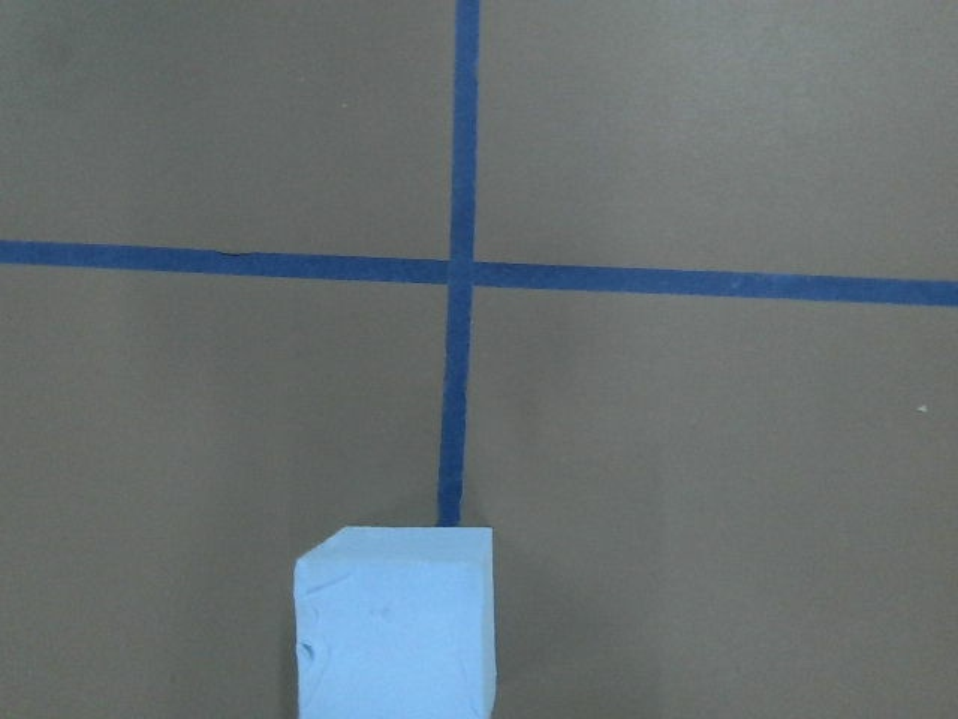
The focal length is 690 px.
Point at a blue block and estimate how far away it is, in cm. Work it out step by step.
Position in the image: (394, 602)
Endpoints: (297, 623), (493, 623)
Size in pixels = 493 - 297 = 196 px
True size: about 6.0 cm
Distance = focal length * true size / size in pixels = 690 * 6.0 / 196 = 21.1 cm
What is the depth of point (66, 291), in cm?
29.2
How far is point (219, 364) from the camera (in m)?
0.28
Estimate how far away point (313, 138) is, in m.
0.29
